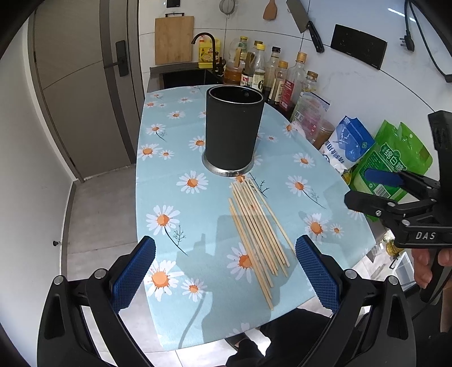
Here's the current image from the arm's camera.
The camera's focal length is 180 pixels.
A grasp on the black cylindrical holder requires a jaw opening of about 100 millimetres.
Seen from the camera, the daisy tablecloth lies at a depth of 304 millimetres.
